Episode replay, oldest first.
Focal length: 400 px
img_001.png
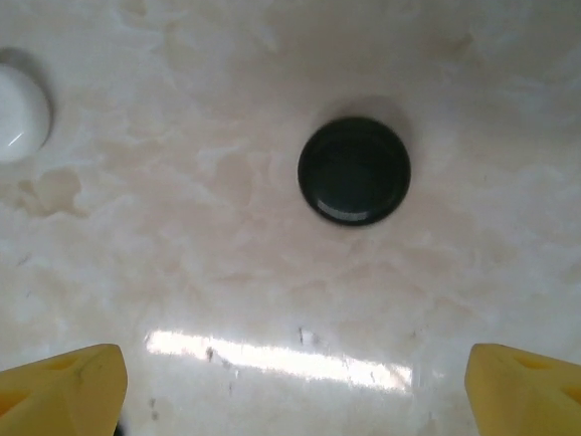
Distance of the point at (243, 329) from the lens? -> 20.9cm
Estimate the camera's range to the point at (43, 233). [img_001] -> 22.4cm
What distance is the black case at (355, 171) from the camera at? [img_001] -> 16.8cm
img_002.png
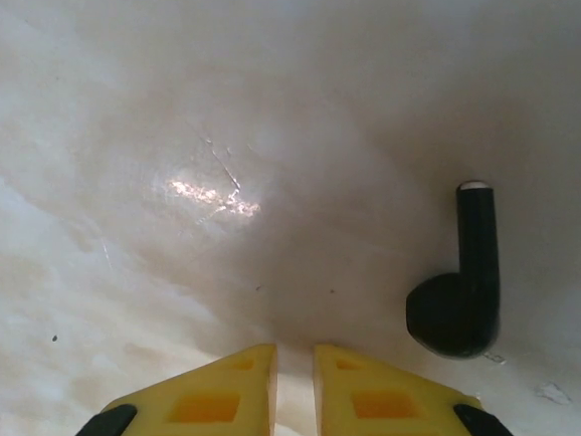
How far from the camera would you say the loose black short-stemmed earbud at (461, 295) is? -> 7.2cm
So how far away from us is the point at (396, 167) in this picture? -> 7.1cm
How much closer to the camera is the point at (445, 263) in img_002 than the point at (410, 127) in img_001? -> 10.2cm
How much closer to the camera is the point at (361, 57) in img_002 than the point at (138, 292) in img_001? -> 15.2cm
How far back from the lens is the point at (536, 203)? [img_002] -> 6.8cm
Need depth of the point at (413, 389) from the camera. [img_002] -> 6.9cm
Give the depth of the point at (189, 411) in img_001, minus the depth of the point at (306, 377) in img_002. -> 12.7cm
